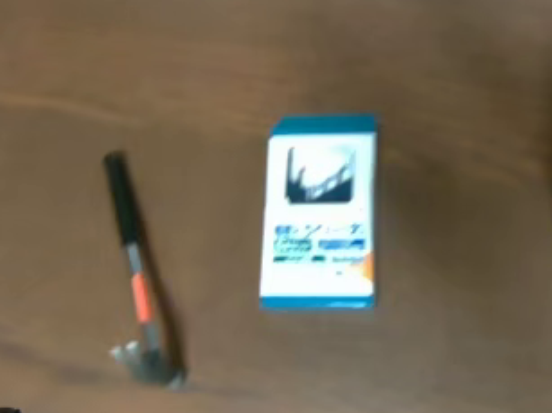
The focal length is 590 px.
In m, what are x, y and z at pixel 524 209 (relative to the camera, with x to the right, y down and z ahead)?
(0.176, 0.002, 0.395)

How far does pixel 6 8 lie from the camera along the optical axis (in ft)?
1.831

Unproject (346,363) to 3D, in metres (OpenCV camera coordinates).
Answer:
(0.048, 0.107, 0.391)

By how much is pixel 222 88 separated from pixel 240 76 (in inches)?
0.70

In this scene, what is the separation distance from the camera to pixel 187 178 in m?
0.463

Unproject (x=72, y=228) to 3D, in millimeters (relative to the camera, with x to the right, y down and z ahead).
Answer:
(-154, 18, 471)

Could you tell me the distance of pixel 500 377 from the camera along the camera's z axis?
365 millimetres

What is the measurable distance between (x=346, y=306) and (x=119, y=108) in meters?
0.250

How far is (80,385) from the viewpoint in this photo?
431 mm

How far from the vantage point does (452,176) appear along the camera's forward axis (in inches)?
16.31

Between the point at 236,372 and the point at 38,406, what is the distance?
0.146m

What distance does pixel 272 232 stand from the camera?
411 millimetres

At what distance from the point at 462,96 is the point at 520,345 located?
0.189m

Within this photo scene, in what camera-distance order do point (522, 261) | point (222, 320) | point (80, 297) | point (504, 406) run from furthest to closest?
1. point (80, 297)
2. point (222, 320)
3. point (522, 261)
4. point (504, 406)

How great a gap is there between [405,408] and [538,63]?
10.76 inches

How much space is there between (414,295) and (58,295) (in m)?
0.264

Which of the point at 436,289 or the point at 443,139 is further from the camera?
the point at 443,139

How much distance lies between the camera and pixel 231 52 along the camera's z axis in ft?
1.608

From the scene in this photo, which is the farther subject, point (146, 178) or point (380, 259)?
point (146, 178)

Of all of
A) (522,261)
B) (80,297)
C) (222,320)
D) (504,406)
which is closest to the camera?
(504,406)

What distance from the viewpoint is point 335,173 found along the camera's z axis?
1.357ft

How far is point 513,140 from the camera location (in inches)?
16.23

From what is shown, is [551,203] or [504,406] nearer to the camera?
[504,406]
